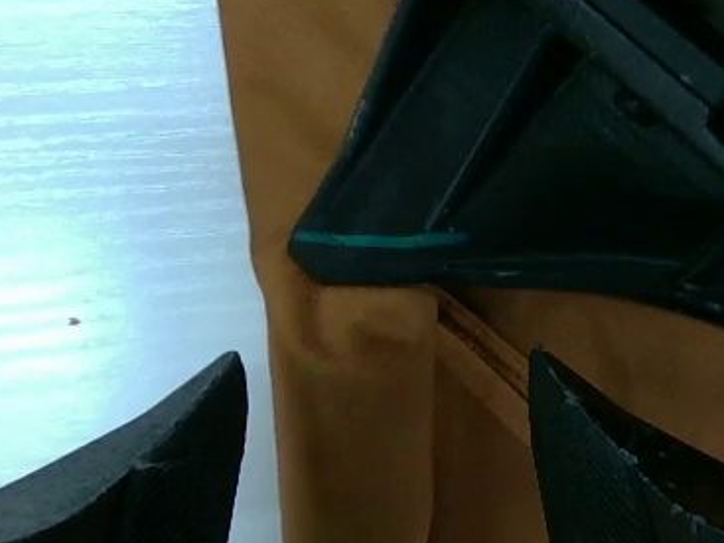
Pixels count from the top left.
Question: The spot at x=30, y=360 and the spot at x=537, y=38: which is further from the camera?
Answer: The spot at x=30, y=360.

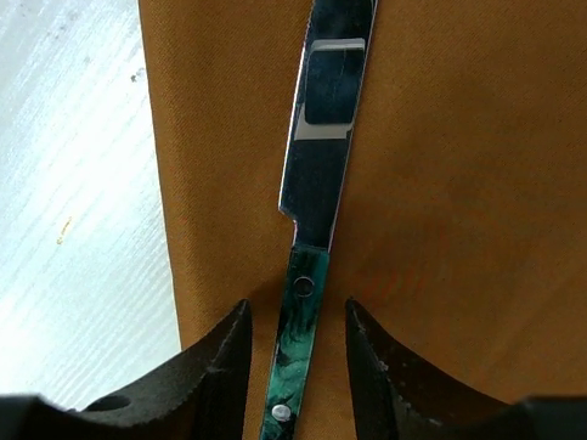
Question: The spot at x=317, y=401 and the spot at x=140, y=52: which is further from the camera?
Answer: The spot at x=317, y=401.

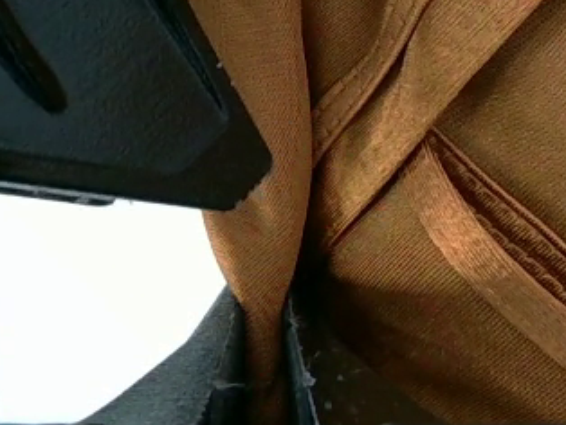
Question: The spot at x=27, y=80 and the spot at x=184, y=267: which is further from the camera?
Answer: The spot at x=184, y=267.

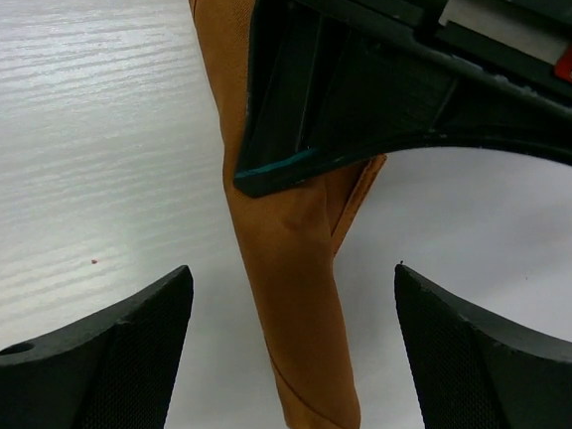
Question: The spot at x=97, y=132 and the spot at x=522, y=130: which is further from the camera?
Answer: The spot at x=97, y=132.

